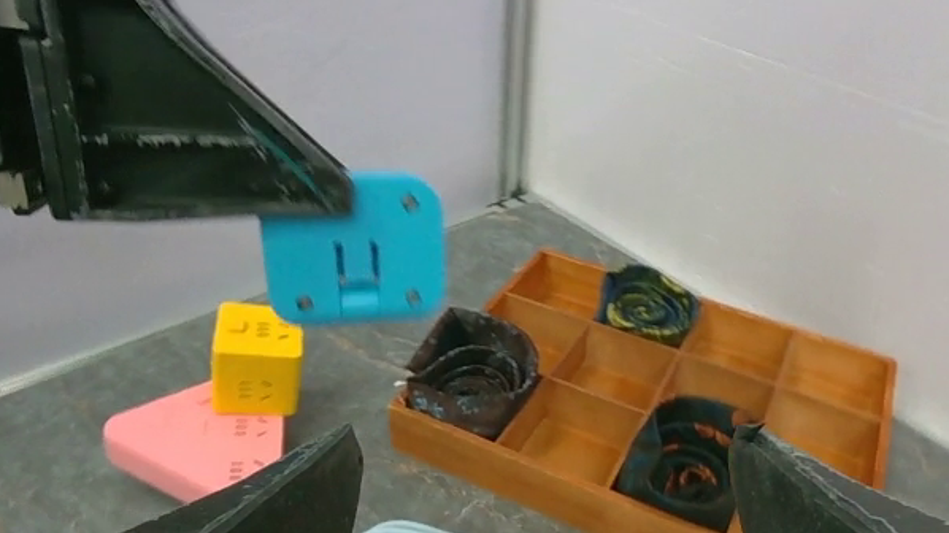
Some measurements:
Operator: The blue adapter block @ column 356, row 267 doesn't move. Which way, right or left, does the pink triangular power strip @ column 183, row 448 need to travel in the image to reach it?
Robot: right
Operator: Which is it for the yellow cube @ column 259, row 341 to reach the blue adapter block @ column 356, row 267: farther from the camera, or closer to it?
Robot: closer
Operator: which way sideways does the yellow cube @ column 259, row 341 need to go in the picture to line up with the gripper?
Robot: right
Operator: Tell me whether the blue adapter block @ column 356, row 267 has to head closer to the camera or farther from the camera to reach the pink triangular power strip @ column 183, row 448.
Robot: farther
